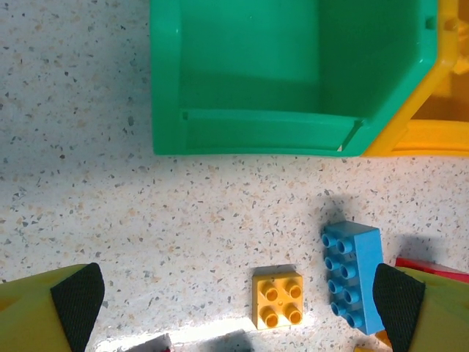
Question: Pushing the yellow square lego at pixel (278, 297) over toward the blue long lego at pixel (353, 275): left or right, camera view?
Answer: Right

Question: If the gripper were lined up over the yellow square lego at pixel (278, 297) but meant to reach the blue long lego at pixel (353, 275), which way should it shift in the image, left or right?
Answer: Right

